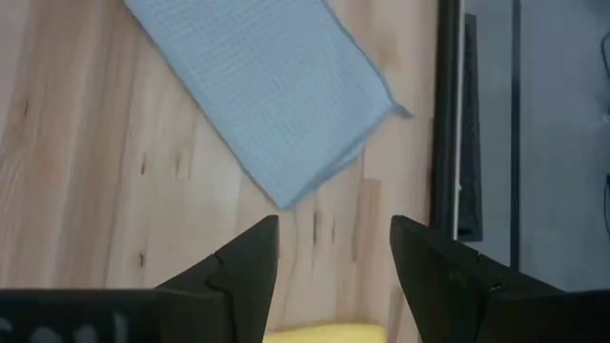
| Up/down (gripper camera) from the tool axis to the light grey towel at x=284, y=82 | up |
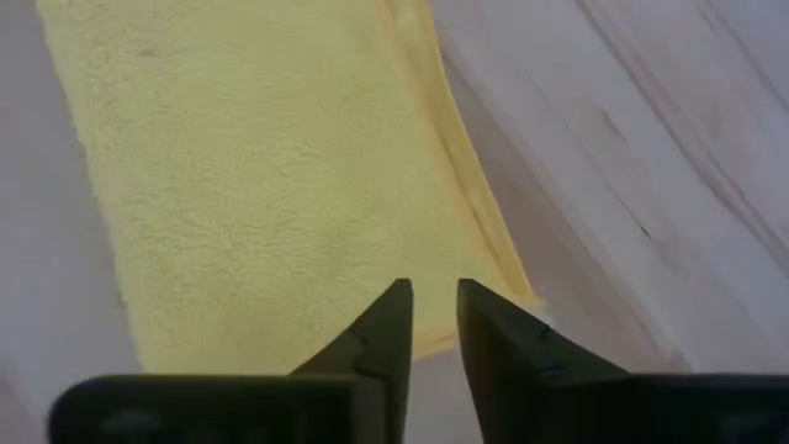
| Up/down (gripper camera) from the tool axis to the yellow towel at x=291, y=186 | up |
